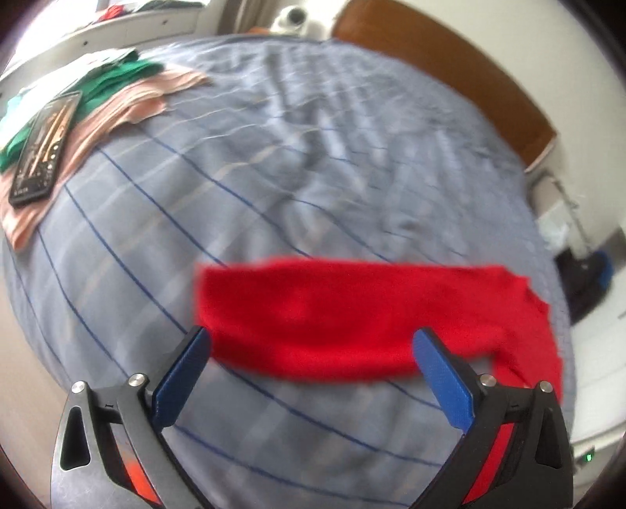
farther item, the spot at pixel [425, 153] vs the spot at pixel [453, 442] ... the spot at pixel [425, 153]
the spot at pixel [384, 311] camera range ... 20.3cm
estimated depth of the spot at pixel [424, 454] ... 15.0cm
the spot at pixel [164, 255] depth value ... 16.0cm
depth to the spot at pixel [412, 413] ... 16.7cm
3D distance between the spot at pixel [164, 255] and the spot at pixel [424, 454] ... 28.0cm
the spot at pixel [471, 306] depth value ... 25.2cm
